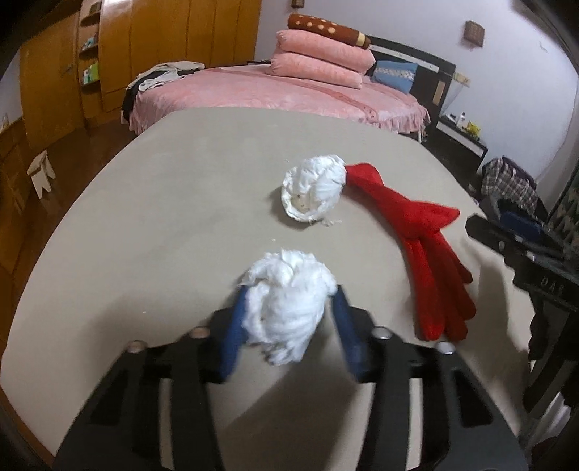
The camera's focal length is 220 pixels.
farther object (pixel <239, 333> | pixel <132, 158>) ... pixel <132, 158>
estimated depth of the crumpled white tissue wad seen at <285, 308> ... 97mm
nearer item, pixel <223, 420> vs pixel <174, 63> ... pixel <223, 420>
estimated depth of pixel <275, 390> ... 99mm
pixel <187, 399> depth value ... 44mm
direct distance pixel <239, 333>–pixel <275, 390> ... 44mm
